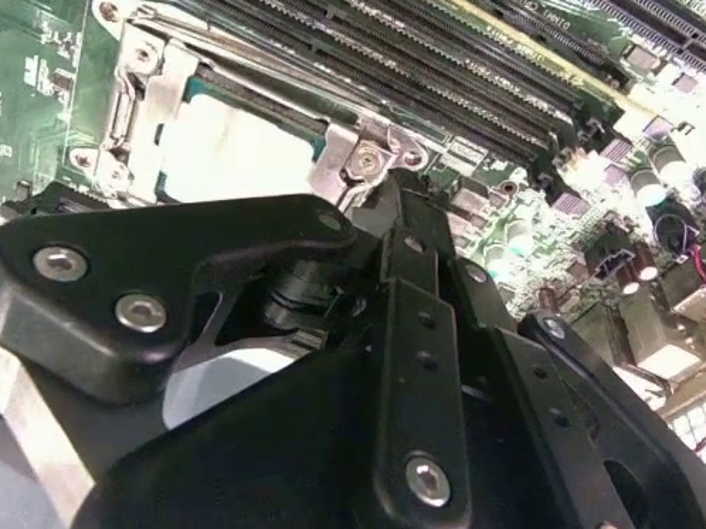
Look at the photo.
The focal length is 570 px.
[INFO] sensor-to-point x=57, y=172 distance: 19.4 cm
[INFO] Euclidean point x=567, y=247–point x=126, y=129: 14.8 cm
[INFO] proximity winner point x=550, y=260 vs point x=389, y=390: point x=389, y=390
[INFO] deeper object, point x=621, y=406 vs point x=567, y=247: point x=567, y=247
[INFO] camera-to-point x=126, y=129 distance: 17.1 cm
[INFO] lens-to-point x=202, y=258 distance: 8.4 cm
